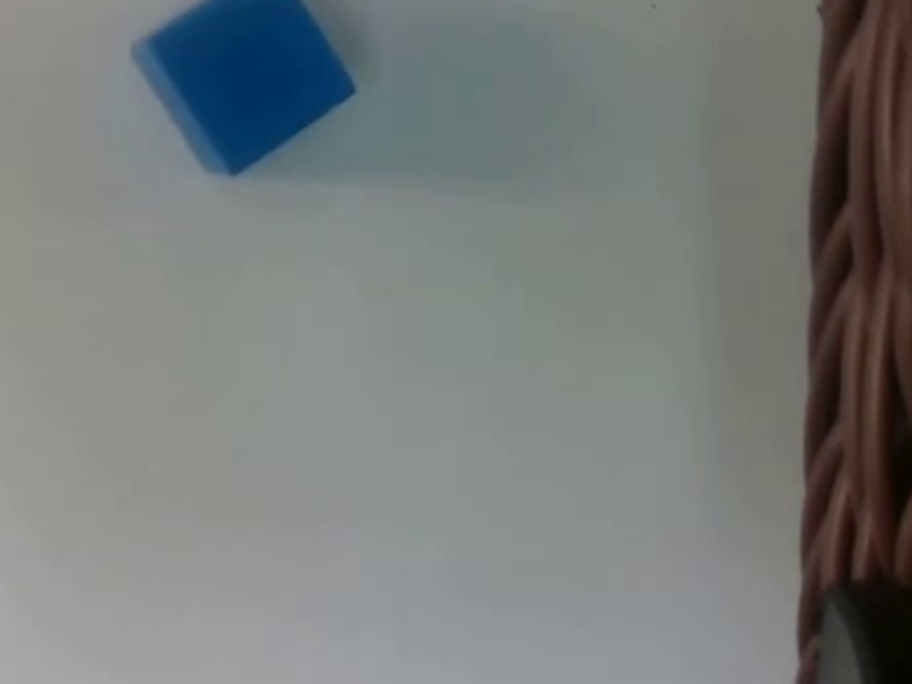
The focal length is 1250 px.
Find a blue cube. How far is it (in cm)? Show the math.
Location: (244, 66)
Edges: (172, 118), (318, 22)
Size in the image = sqrt((318 - 172)**2 + (118 - 22)**2) = 175 px
Physical size ~ 3.5 cm
Depth = focal length * physical size / size in the image = 1250 * 3.5 / 175 = 25.0 cm
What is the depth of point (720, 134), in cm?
30.9
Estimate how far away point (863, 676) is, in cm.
9.7
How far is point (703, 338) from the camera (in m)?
0.312
